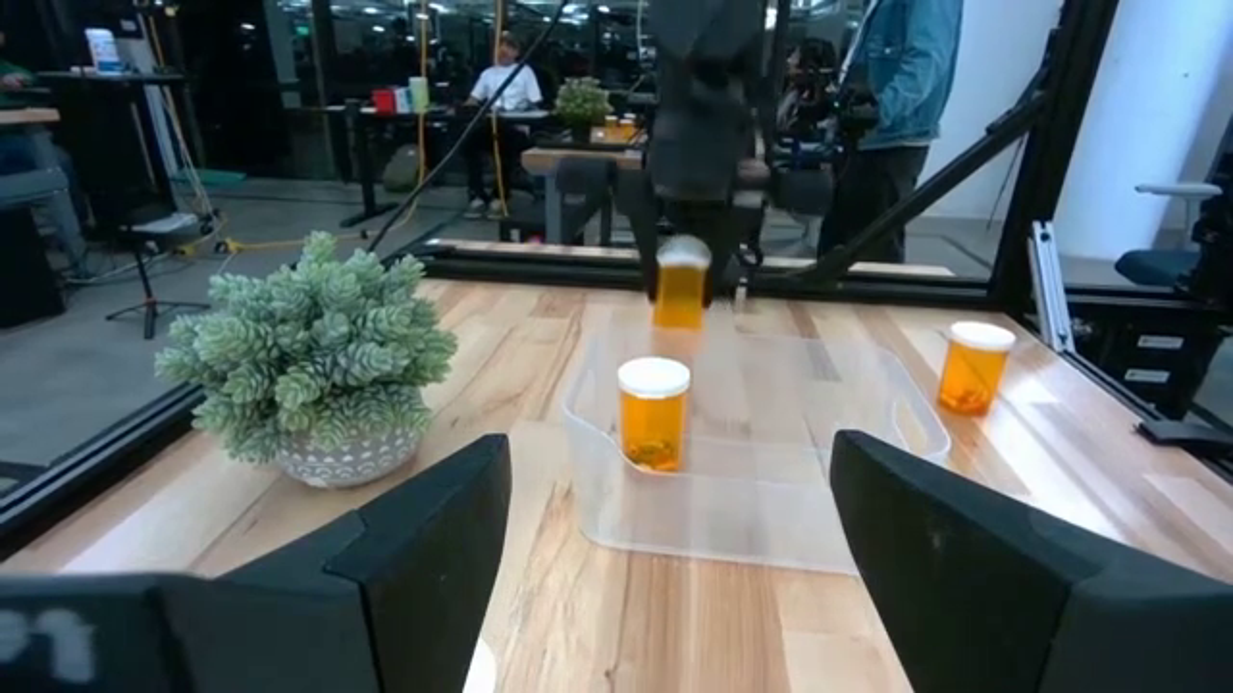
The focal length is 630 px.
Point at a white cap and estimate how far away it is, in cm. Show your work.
Location: (652, 376)
Edges: (619, 377), (690, 377)
Size in the image = 690 - 619 = 71 px
True size ≈ 4.5 cm
Distance from the camera = focal length * true size / size in the image = 630 * 4.5 / 71 = 39.9 cm
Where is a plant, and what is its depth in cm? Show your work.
Location: (314, 355)
Edges: (270, 276), (346, 444)
Size in the image = sqrt((346 - 270)^2 + (444 - 276)^2) = 184 px
True size ≈ 10.4 cm
Distance from the camera = focal length * true size / size in the image = 630 * 10.4 / 184 = 35.6 cm
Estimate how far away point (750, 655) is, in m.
0.295
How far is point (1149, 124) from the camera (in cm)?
305.7
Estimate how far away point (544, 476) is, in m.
0.418
